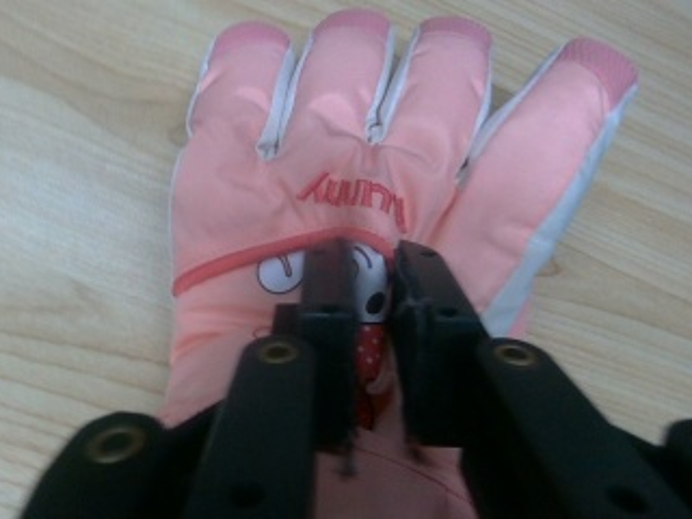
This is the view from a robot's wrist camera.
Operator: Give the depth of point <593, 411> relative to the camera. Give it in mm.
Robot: 60 mm from the camera.
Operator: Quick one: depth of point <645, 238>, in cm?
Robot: 17.5 cm.
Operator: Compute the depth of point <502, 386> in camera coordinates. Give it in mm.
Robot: 64 mm.
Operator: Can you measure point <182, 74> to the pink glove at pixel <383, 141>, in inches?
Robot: approx 2.7 in
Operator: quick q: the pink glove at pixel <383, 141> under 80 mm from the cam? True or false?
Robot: false
